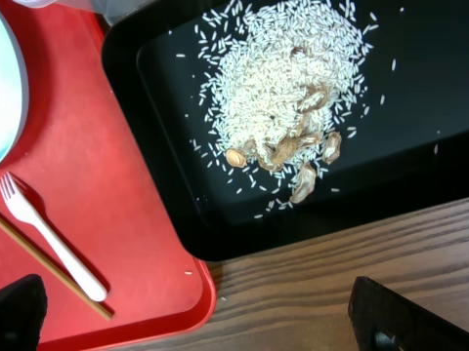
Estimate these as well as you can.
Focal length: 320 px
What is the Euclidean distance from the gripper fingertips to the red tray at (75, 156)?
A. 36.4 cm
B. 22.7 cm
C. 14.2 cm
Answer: B. 22.7 cm
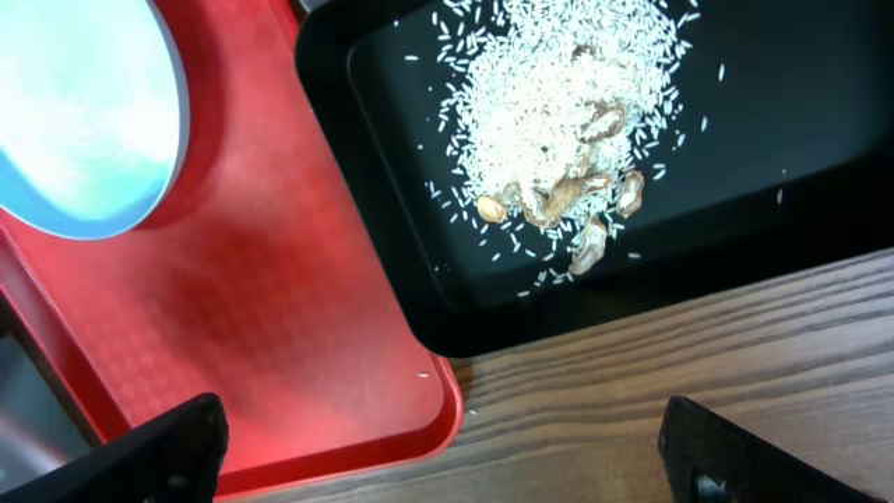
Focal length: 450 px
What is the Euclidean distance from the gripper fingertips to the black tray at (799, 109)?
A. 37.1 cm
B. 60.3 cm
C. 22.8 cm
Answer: C. 22.8 cm
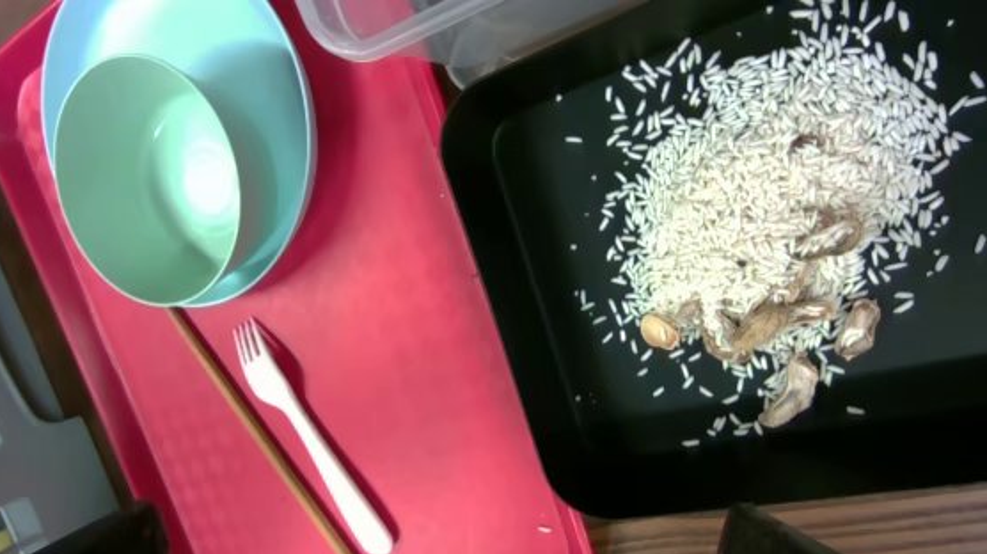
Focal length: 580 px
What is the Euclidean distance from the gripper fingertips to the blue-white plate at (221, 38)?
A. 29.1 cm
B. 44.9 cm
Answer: A. 29.1 cm
